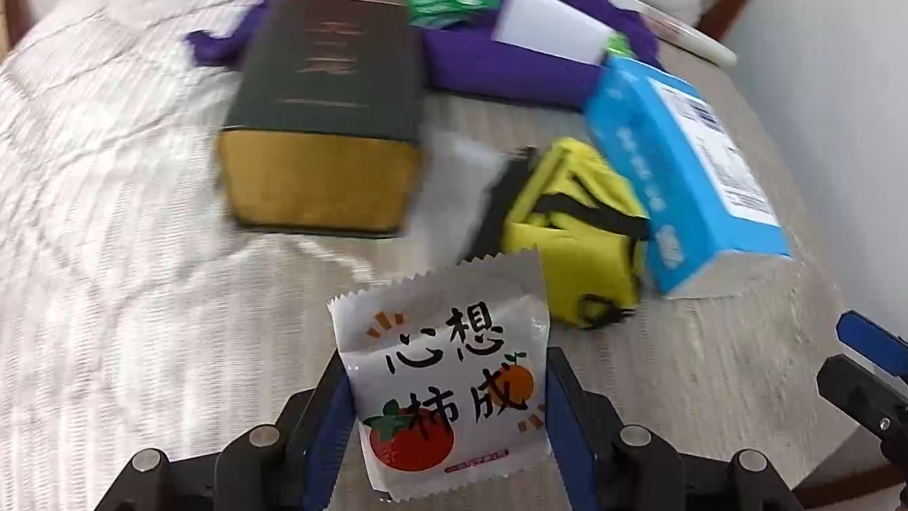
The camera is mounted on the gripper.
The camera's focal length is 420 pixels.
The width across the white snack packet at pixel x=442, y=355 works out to 5.1 centimeters.
